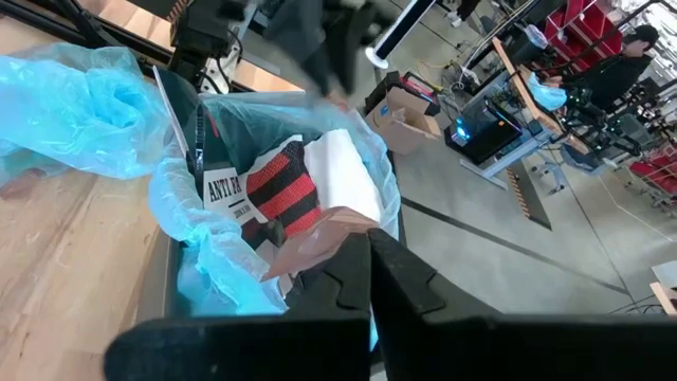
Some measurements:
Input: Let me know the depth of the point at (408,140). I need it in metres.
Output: 2.666 metres
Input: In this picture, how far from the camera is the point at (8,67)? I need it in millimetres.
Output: 379 millimetres
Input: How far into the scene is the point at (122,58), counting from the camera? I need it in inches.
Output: 21.9 inches
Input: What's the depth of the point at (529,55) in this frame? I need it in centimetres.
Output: 321.9 centimetres
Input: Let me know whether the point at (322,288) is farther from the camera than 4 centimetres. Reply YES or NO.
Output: YES
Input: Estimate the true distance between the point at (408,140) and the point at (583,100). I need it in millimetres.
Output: 1542 millimetres
